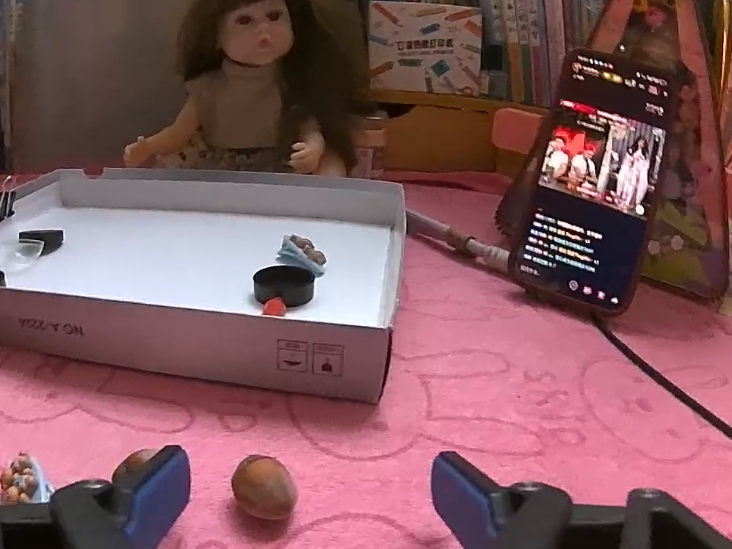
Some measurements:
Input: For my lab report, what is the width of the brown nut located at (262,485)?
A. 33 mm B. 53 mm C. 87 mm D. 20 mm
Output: D
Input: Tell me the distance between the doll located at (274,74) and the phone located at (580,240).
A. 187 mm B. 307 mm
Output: B
